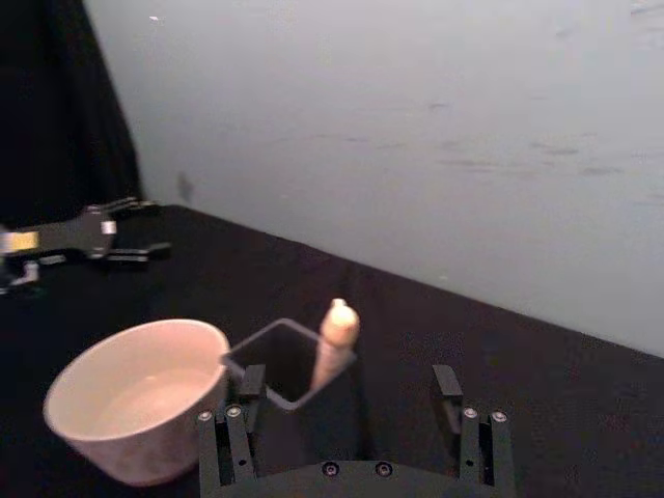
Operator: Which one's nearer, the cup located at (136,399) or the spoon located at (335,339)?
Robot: the spoon
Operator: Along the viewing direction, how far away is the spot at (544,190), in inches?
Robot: 15.5in
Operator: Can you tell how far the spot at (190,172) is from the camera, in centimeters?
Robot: 85.8cm
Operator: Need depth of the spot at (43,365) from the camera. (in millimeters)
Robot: 447mm
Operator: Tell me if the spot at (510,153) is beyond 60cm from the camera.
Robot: no
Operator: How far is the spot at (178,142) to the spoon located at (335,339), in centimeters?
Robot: 75.1cm
